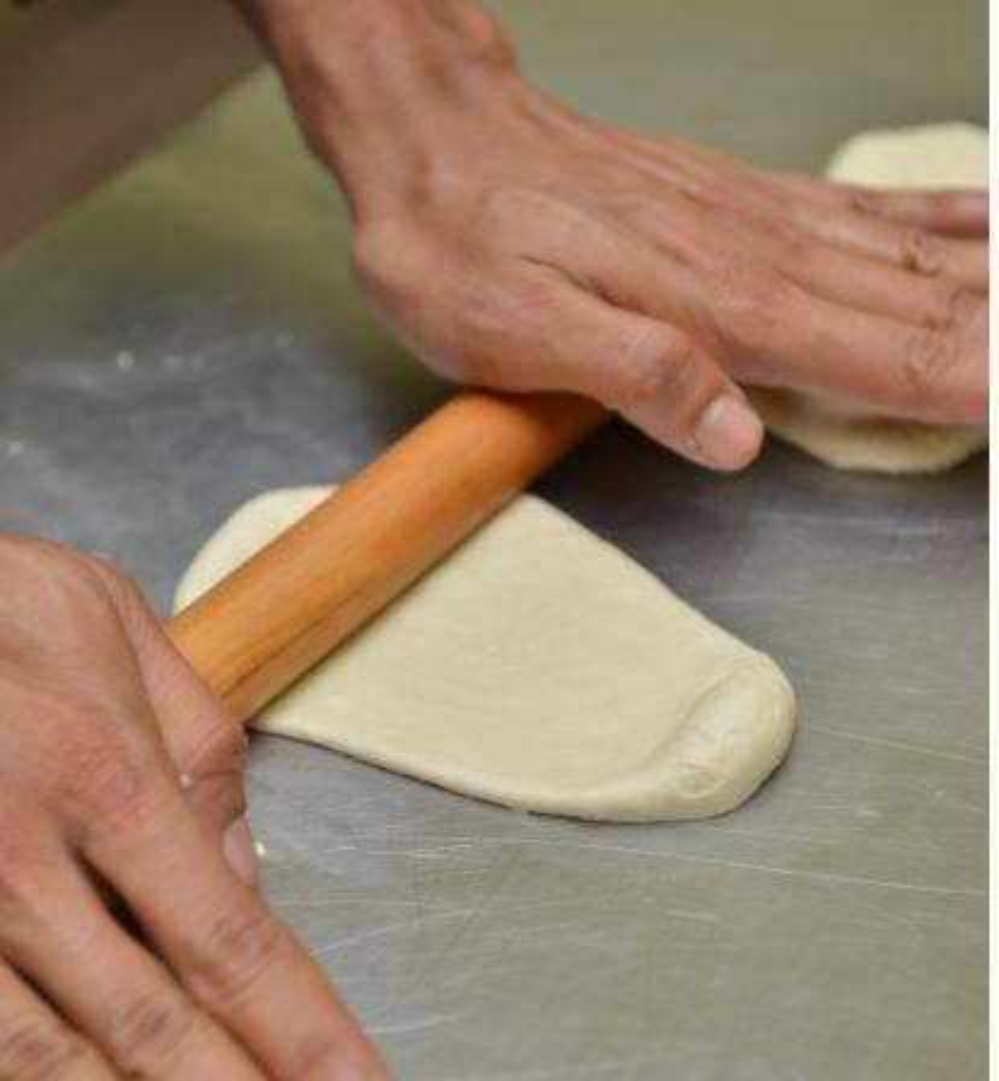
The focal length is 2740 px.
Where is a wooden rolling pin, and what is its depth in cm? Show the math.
Position in the image: (370, 541)
Edge pixels: (201, 672), (573, 396)
Span in the image = sqrt((573 - 201)**2 + (672 - 396)**2) = 463 px
True span ~ 10.4 cm
Distance = focal length * true span / span in the image = 2740 * 10.4 / 463 = 61.5 cm
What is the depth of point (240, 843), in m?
0.553
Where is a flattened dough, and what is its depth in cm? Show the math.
Position in the image: (534, 676)
Edge pixels: (177, 589), (790, 739)
Span in the image = sqrt((790 - 177)**2 + (739 - 589)**2) = 631 px
True span ~ 14.1 cm
Distance = focal length * true span / span in the image = 2740 * 14.1 / 631 = 61.2 cm
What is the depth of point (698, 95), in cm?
84.2
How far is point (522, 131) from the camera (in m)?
0.699
